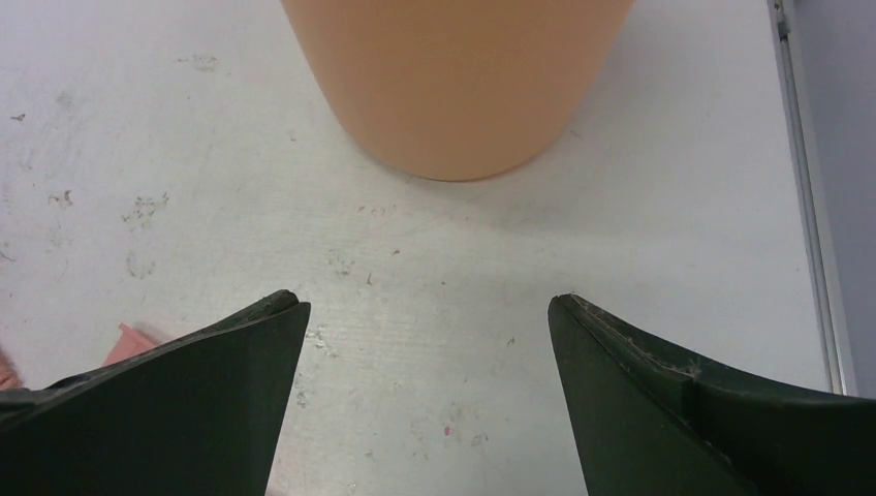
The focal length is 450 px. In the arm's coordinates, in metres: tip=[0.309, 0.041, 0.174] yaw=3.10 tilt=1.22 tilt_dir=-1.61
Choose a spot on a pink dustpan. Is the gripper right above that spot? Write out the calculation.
Pink dustpan: at (135, 338)
Spot straight below the gripper: (433, 357)
Offset right in the image ≈ -0.212 m
Offset up in the image ≈ 0.014 m
Image right, in the arm's axes = (cos(yaw), sin(yaw)) = (cos(3.10), sin(3.10)) = (-0.999, 0.042)
Image up, in the arm's axes = (-sin(yaw), cos(yaw)) = (-0.042, -0.999)
Move = offset right × image right + offset up × image up = -0.212 × (-0.999, 0.042) + 0.014 × (-0.042, -0.999) = (0.211, -0.023) m
Goal = tip + move = (0.309, 0.041) + (0.211, -0.023) = (0.520, 0.018) m
Distance to move = √(0.211² + (-0.023)²) = 0.212 m
Lined up (within 0.02 m)? 0.212 ≥ 0.02, so no
